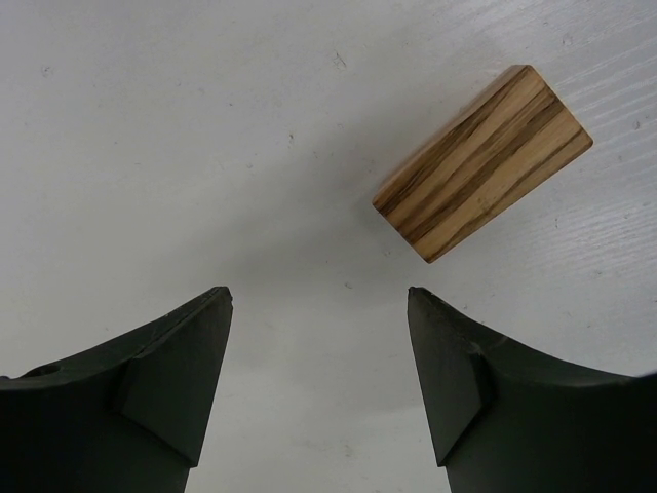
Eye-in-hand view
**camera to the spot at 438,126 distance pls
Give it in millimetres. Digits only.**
143

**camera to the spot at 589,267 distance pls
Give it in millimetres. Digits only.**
150

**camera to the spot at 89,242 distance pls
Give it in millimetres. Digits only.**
208

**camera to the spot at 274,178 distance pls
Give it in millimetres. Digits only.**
167

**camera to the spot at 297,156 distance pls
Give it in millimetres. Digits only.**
161

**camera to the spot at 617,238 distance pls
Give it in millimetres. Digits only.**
144

